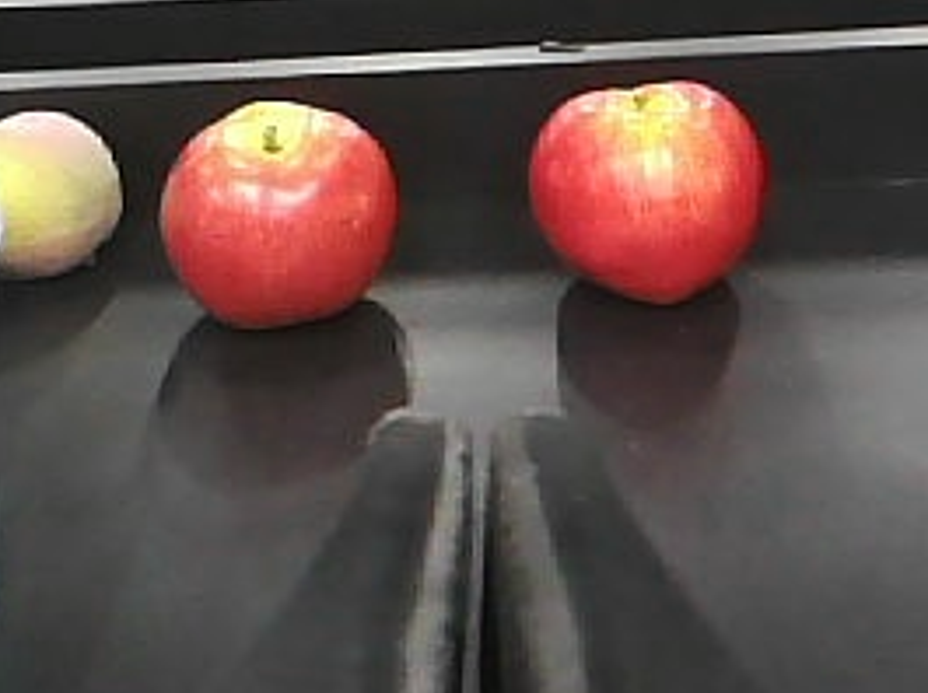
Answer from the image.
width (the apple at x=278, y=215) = 9.7 cm
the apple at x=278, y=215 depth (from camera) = 68.6 cm
